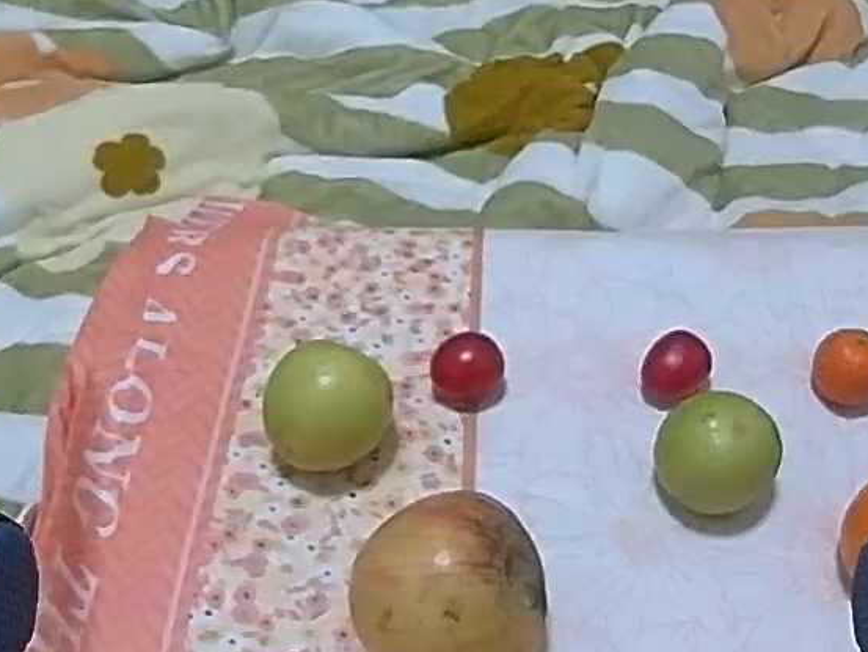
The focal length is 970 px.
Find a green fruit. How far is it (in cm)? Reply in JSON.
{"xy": [713, 443], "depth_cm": 36.4}
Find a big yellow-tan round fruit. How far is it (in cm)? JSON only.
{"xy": [452, 571], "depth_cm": 29.5}
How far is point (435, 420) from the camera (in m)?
0.430
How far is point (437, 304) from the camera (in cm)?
48.4
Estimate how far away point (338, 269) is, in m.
0.505
